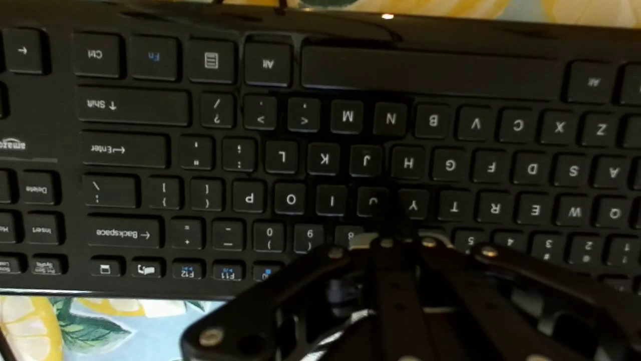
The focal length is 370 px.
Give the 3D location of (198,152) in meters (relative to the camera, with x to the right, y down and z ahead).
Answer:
(-0.054, -0.013, 0.159)

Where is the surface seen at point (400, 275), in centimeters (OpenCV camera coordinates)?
(2.1, 2.5, 10.2)

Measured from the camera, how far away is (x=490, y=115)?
0.525ft

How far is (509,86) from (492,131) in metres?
0.020

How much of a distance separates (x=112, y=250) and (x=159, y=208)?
0.108 feet

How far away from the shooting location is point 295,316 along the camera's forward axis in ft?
0.329

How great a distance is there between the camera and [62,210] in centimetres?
16.7

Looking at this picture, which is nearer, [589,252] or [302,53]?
[302,53]

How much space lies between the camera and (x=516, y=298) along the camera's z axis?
0.380 ft

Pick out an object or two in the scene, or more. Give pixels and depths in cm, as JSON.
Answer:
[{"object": "keyboard", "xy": [324, 159], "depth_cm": 16.1}]

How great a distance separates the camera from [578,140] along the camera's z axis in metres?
0.165

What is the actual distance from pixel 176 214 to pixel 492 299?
13.5 cm

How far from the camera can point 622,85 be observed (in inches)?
6.30

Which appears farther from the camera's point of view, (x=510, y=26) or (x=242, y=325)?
(x=510, y=26)

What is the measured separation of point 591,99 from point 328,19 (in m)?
0.119

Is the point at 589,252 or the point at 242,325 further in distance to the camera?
the point at 589,252

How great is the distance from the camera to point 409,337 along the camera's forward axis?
0.077 metres

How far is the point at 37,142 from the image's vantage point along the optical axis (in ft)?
0.521
